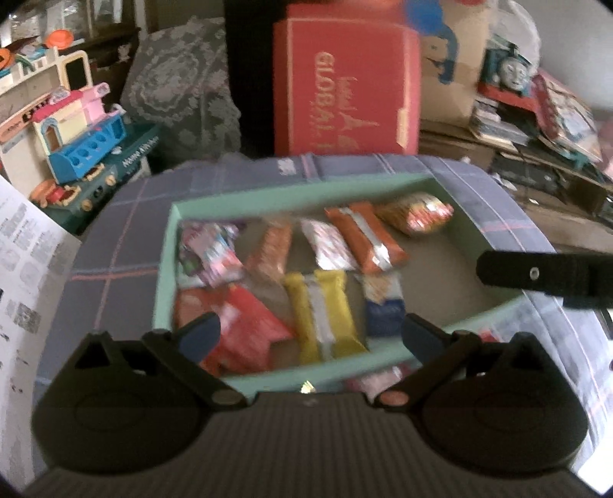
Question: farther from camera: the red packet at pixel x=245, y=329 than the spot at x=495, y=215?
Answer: no

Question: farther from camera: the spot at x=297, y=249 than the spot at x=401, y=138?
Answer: no

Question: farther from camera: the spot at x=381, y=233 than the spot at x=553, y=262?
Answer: yes

